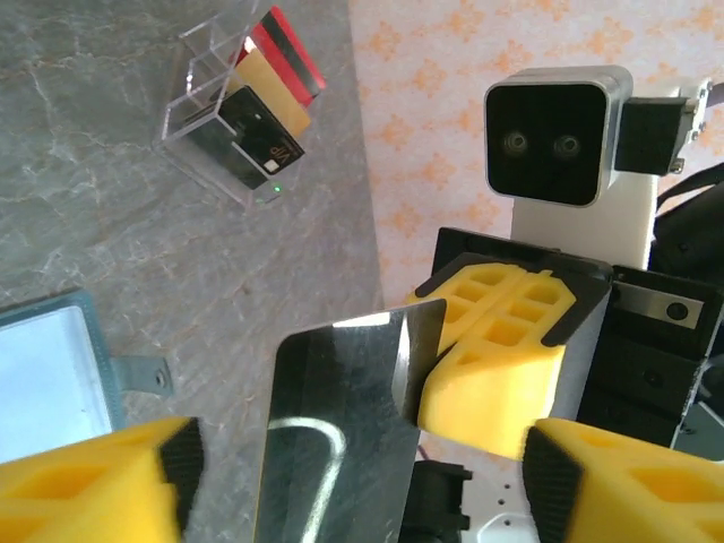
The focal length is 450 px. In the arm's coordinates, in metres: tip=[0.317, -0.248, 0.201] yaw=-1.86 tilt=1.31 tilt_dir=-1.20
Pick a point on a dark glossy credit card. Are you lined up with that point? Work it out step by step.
Dark glossy credit card: pixel (341, 442)
Spot straight below the gripper: (355, 436)
Error right in the picture ≈ -0.002 m
Error up in the picture ≈ -0.001 m
Picture right, in the arm's axes = (cos(yaw), sin(yaw)) = (cos(-1.86), sin(-1.86)) = (-0.285, -0.958)
Picture up, in the arm's axes = (-sin(yaw), cos(yaw)) = (0.958, -0.285)
Move = error right × picture right + error up × picture up = -0.002 × (-0.285, -0.958) + (-0.001) × (0.958, -0.285) = (0.000, 0.002) m
Target = tip + move = (0.317, -0.248) + (0.000, 0.002) = (0.317, -0.246) m
Length of the move = √(0.000² + 0.002²) = 0.002 m
Lined up (within 0.02 m)? 0.002 < 0.02, so yes
